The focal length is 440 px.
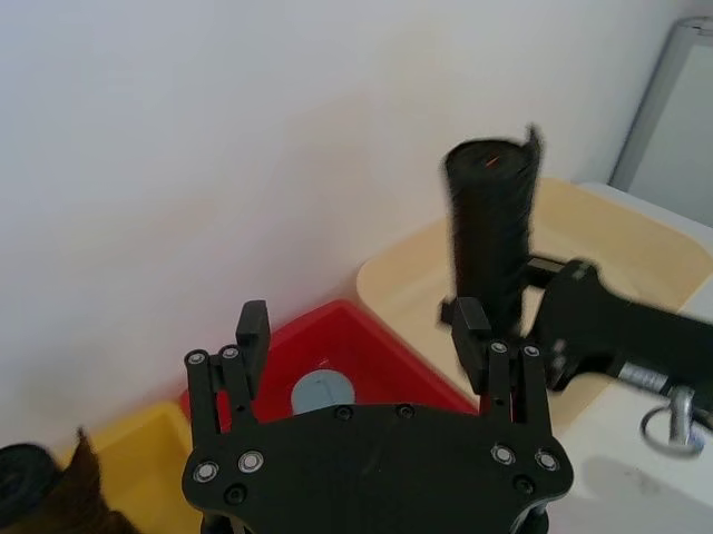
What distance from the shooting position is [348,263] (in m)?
0.464

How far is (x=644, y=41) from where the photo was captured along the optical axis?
25.40 inches

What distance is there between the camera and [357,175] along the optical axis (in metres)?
0.409

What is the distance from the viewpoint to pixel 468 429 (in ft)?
0.349

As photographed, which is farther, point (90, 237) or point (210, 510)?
point (90, 237)

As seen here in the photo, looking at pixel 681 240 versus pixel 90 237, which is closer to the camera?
pixel 90 237

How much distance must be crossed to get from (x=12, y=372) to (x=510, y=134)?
1.785 feet

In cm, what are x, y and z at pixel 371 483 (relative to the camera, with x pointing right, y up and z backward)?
(0.3, -4.6, -9.4)

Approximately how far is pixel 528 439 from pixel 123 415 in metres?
0.370

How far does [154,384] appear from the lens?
1.237 feet

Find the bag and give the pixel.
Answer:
[491,223]

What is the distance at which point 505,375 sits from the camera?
0.139m

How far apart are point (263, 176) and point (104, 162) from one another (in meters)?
0.113

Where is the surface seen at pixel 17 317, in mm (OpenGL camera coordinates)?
(-218, -29, -278)

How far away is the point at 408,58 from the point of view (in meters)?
0.379

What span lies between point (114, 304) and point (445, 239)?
1.242 ft

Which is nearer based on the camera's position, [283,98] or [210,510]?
[210,510]

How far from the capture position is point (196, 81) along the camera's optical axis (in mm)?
278
